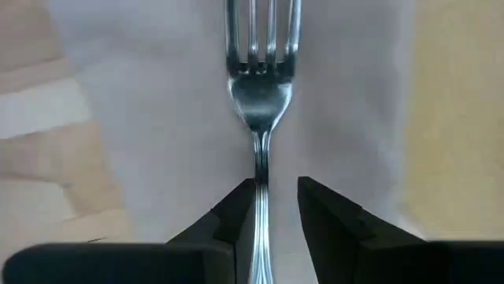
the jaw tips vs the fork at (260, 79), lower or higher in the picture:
Lower
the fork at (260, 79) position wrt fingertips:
Left: 0.008 m, up: 0.045 m, forward: 0.013 m
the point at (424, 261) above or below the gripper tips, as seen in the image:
Below
